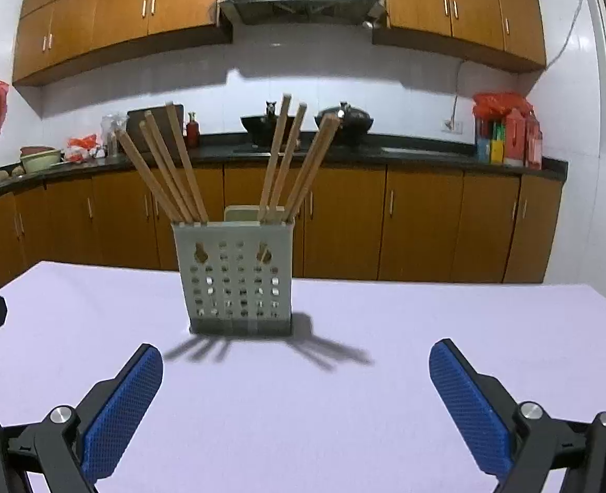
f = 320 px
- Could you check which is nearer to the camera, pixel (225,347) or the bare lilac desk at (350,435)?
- the bare lilac desk at (350,435)
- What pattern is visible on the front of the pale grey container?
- The front has rows of small holes with two larger openings above them.
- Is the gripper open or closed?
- The gripper is open, with its two fingers spread apart.
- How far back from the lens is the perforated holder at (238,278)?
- 14.0 inches
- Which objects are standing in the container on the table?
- Thin wooden sticks
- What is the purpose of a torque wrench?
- A torque wrench is used to tighten a fastener to a specified torque.
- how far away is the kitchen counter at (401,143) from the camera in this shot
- 76.8 inches
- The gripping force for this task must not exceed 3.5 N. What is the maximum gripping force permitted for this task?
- 3.5 N
